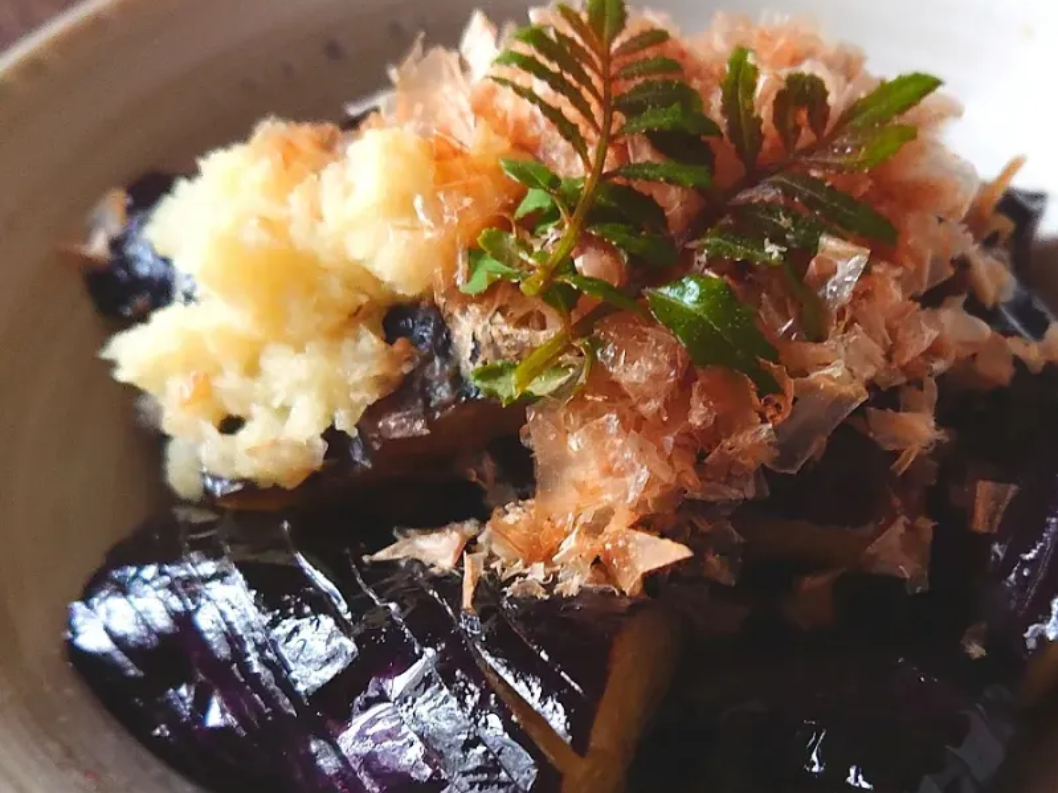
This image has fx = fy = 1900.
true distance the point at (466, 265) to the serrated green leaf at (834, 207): 4.3 centimeters
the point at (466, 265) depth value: 21.4 centimeters
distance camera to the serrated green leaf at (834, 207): 21.8 centimeters
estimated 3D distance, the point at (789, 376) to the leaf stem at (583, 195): 3.1 centimeters
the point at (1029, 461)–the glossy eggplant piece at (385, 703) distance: 8.2 centimeters
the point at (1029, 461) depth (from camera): 22.8 centimeters
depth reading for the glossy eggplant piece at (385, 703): 20.7 centimeters
